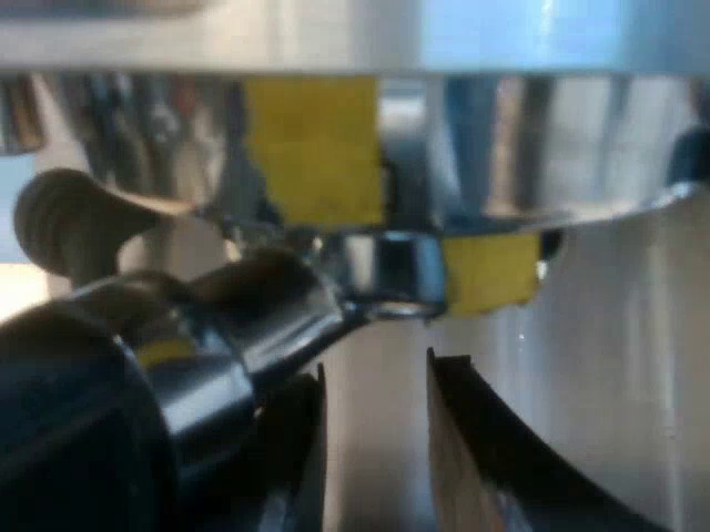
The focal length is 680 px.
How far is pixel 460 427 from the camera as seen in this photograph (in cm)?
8.2

